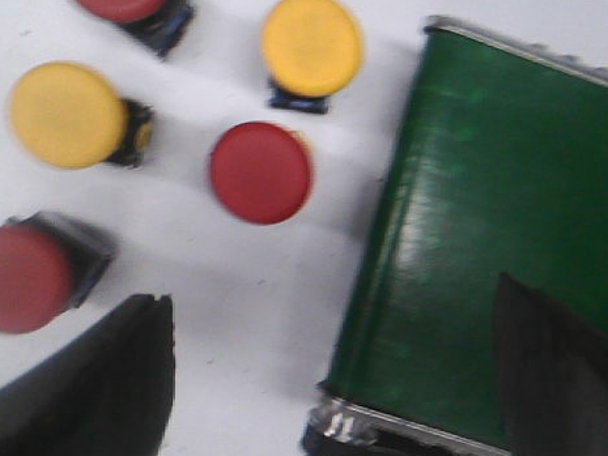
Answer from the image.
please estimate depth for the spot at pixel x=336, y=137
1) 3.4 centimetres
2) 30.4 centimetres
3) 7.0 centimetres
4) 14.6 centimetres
2

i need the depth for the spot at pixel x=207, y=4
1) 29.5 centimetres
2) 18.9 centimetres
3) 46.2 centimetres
1

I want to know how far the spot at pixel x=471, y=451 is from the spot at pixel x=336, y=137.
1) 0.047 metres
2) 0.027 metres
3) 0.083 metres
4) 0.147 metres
4

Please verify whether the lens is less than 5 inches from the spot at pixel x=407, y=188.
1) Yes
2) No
2

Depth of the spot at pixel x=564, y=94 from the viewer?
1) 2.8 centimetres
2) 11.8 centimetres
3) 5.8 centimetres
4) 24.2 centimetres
4

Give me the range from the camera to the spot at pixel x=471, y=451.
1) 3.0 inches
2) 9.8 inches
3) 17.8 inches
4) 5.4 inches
2

